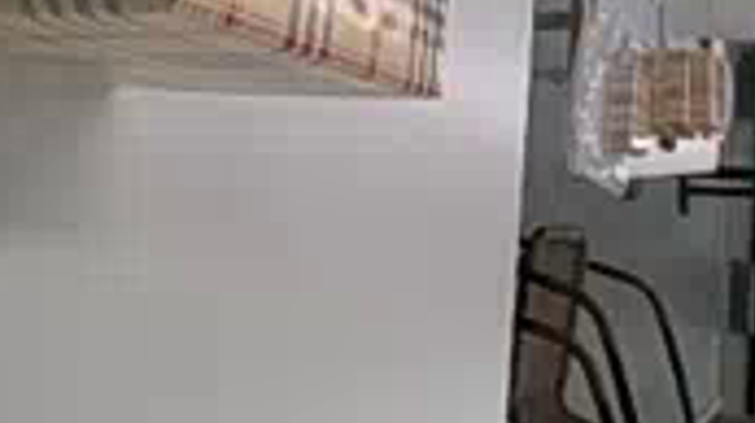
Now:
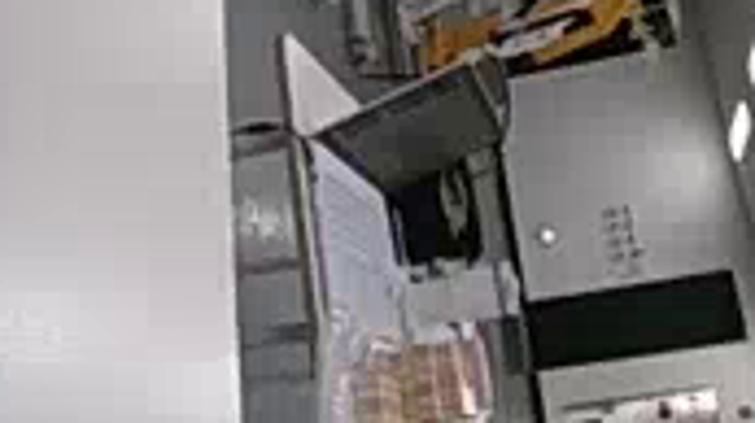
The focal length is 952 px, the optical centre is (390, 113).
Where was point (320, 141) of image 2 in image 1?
out of view
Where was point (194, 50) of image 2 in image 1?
out of view
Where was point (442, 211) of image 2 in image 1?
out of view
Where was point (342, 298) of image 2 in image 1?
out of view
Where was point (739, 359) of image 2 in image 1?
out of view
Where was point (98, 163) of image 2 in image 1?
out of view
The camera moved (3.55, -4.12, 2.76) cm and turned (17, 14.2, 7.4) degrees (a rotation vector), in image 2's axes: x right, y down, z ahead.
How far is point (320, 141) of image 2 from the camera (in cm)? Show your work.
Same point in image 1: out of view, so can't triangulate
Depth by eye: about 126.2 cm
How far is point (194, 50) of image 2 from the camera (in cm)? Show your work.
Same point in image 1: out of view, so can't triangulate
Depth by eye: about 64.5 cm
